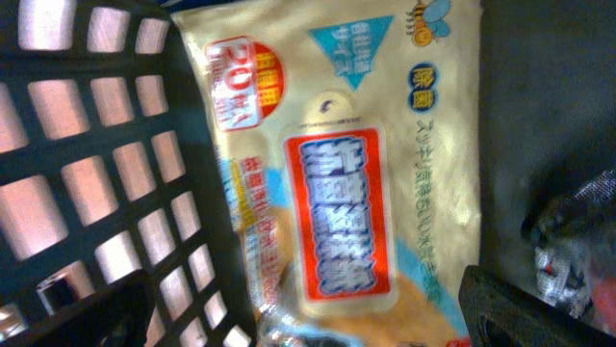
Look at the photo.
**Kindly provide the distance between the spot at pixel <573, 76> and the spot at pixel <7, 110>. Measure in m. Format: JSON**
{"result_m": 0.214}

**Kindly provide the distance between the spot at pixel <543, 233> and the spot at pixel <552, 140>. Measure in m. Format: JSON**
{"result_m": 0.047}

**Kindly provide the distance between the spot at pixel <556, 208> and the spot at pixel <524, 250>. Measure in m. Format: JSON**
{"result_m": 0.028}

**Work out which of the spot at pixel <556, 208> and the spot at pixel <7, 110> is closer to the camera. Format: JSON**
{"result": "spot at pixel <7, 110>"}

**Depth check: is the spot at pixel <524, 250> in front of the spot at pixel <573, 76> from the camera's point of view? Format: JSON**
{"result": false}

